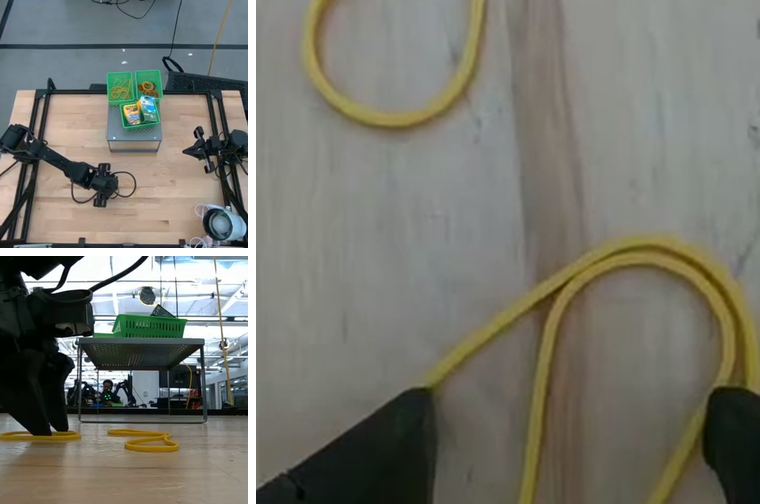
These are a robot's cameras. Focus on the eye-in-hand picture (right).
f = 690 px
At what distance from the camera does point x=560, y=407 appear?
10.6 cm
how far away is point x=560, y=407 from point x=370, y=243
4.0 cm
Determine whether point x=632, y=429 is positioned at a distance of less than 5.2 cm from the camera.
no
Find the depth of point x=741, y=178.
10.8 cm
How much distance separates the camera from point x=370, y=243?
11.0 cm
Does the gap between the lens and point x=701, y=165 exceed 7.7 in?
no
